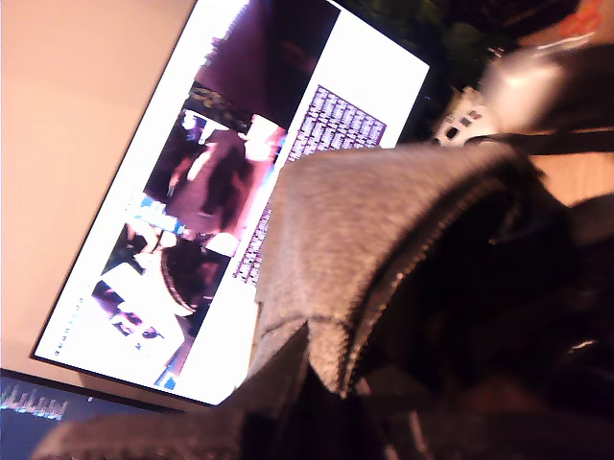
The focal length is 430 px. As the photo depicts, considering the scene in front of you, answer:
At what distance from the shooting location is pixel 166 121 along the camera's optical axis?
1.647 ft

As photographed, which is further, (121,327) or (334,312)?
(121,327)

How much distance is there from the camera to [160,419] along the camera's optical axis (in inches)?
2.28

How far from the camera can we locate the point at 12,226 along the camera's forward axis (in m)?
0.49

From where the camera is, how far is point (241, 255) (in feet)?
1.79

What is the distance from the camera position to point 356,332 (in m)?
0.10

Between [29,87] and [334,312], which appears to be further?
[29,87]

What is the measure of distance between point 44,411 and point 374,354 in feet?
1.60

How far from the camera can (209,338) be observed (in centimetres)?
54.1

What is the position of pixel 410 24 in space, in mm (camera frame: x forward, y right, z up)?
(605, 134, 293)

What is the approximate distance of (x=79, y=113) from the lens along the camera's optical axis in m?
0.49

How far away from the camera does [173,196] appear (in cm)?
51.2

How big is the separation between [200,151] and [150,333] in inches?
8.85

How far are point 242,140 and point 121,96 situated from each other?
143 millimetres

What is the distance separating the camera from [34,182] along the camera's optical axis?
489mm

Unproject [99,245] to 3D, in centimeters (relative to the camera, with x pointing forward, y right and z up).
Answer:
(49.0, -24.1, -1.2)

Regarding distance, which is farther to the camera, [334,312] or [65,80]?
[65,80]

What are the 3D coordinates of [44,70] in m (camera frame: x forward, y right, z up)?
(0.481, -0.298, 0.183)

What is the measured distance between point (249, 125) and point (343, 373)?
474 mm

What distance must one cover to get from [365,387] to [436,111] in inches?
25.12

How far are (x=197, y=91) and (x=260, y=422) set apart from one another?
50.2 centimetres
